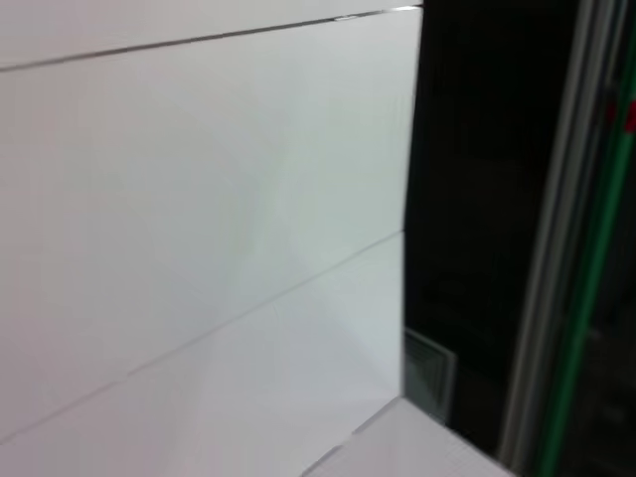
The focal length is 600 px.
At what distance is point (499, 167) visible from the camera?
8.615 feet

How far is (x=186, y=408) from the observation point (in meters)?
0.852

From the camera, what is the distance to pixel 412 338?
11.151 feet

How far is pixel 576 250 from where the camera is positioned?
2.482 metres

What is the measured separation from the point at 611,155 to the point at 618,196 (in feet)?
0.565

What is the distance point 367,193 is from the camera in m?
1.033

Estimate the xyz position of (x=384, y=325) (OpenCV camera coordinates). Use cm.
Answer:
(14.4, 16.7, 120.4)

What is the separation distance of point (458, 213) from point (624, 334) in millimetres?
878

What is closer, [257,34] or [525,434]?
[257,34]

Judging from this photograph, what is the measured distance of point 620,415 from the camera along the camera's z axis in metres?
2.816

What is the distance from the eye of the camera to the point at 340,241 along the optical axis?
3.345 ft

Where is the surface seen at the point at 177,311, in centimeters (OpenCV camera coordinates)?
(-17.5, 9.1, 79.3)

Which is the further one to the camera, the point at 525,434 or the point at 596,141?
the point at 525,434

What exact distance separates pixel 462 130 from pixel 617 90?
66.9 cm

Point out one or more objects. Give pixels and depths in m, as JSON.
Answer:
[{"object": "dark doorway", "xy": [497, 199], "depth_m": 2.687}]

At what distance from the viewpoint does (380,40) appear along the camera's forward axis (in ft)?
3.068

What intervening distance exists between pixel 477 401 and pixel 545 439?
0.403m

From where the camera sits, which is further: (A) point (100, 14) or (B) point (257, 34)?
(B) point (257, 34)
